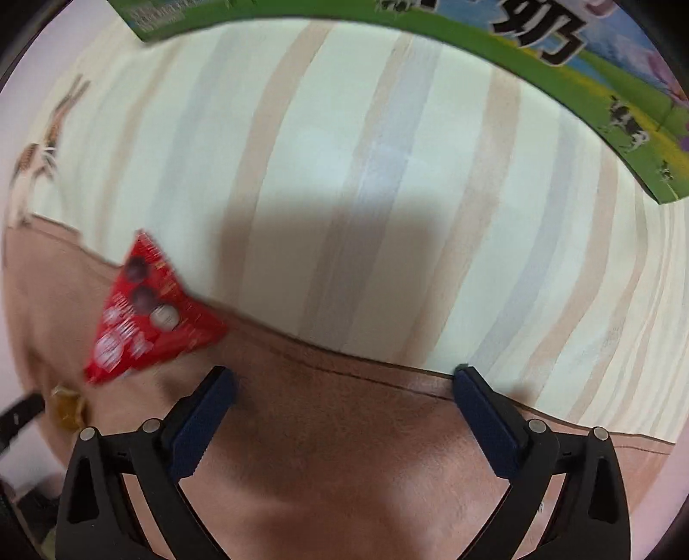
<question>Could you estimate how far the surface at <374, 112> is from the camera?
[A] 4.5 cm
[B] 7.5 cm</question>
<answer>[B] 7.5 cm</answer>
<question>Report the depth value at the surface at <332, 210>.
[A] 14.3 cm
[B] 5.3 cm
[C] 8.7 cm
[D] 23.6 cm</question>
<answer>[C] 8.7 cm</answer>
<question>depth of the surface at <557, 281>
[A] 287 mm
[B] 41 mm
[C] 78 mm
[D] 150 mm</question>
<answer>[C] 78 mm</answer>
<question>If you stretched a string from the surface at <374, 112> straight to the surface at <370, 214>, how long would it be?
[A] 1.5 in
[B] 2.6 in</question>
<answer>[A] 1.5 in</answer>
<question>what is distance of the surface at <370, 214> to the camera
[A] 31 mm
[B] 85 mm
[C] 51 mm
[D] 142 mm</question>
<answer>[B] 85 mm</answer>
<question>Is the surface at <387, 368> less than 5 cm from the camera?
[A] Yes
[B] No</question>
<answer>[B] No</answer>
